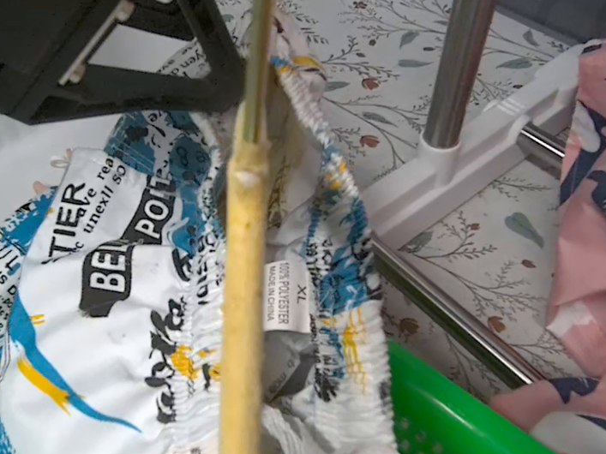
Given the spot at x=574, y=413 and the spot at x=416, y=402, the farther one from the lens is the spot at x=574, y=413.
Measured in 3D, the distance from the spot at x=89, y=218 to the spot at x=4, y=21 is 10.6 cm.
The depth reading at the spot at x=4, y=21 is 12.1 cm.
